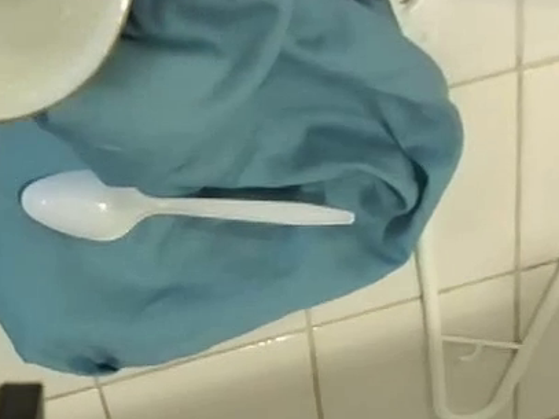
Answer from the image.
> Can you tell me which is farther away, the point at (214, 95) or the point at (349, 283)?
point at (349, 283)
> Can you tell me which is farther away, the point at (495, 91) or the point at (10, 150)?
point at (495, 91)
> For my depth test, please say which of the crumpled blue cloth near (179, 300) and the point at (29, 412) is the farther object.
crumpled blue cloth near (179, 300)
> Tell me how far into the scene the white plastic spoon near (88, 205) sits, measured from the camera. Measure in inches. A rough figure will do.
16
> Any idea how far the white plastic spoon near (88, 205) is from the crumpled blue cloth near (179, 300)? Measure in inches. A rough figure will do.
2
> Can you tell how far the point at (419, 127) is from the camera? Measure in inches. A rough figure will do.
18
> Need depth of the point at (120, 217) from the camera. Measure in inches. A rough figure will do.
17
